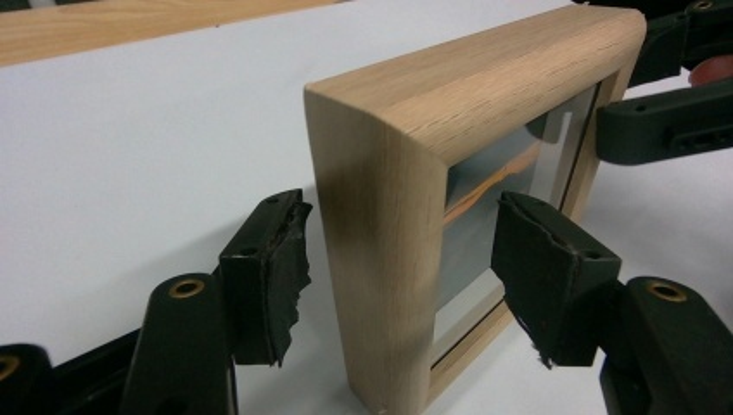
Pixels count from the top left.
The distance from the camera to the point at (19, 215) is 16.5 cm.
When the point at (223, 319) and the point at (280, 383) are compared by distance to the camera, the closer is the point at (223, 319).
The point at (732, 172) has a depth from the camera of 29.8 cm.
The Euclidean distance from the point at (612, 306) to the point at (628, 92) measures 35.7 cm.
